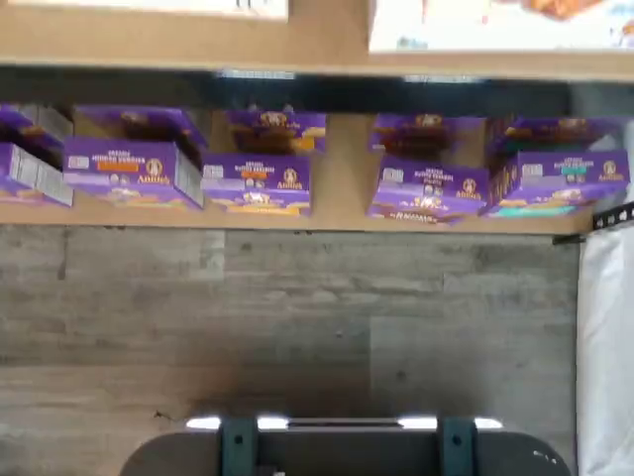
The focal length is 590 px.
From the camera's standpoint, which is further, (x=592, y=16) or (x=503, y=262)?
(x=503, y=262)

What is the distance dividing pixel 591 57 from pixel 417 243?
2.361 feet

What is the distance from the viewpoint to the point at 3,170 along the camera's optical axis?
0.752 meters

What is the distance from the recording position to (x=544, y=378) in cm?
99.3

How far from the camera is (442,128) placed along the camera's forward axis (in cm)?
81.7

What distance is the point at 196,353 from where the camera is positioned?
0.994m

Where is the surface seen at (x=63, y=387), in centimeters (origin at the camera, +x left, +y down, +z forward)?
(42.9, 22.7, 98.7)

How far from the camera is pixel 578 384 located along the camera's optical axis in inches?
38.76

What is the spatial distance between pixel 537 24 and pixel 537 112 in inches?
3.43

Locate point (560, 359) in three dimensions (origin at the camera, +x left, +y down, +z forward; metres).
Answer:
(-0.388, 0.183, 0.995)

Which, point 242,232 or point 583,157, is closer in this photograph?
point 583,157

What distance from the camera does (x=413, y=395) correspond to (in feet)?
3.247

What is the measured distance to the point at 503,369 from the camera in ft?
3.262

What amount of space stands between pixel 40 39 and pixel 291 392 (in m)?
0.776

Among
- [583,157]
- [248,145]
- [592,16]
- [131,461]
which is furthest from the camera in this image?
[248,145]

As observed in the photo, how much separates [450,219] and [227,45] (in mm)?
627

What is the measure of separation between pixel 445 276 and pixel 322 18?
0.756m

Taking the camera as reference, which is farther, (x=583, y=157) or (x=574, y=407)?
(x=574, y=407)

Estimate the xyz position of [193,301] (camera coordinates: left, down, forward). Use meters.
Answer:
(0.221, 0.089, 1.002)

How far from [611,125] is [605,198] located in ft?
0.488

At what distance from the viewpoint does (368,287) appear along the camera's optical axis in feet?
3.300

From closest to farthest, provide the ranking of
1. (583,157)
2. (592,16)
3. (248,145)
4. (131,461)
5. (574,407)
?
(592,16) → (131,461) → (583,157) → (248,145) → (574,407)

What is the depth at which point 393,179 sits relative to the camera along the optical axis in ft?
2.465
